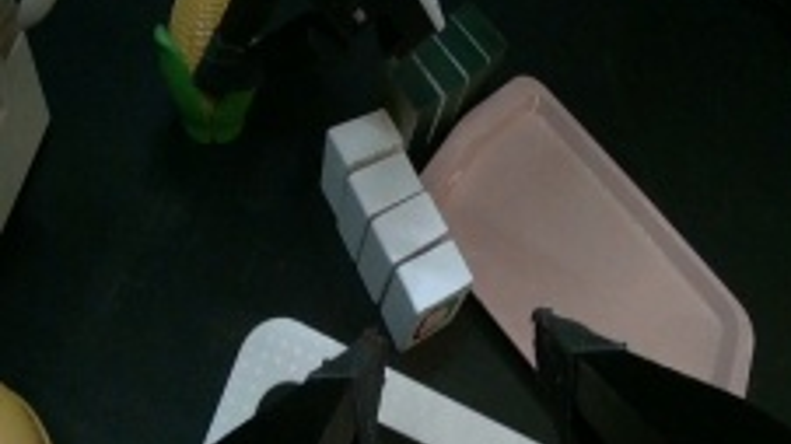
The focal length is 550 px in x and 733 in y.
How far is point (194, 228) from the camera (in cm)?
26.3
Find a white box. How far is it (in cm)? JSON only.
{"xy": [428, 291], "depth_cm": 25.2}
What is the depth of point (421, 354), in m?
0.278
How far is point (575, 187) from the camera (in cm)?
35.6
